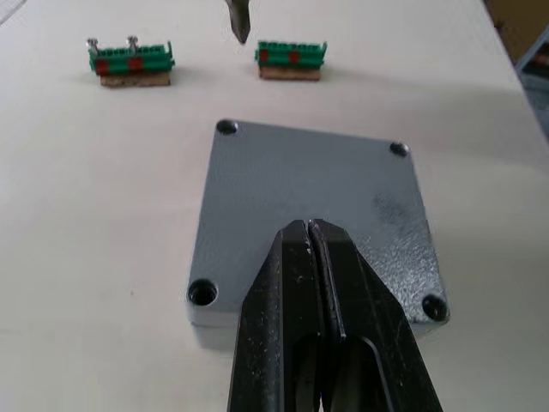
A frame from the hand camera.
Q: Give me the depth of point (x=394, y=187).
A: 4.7 in
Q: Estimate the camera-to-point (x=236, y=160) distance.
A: 4.8 in
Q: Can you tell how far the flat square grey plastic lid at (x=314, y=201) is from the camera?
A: 4.3 in
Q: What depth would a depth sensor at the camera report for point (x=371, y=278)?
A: 3.0 in
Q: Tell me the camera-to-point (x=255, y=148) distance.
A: 4.9 in
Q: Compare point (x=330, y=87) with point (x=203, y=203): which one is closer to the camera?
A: Point (x=203, y=203)
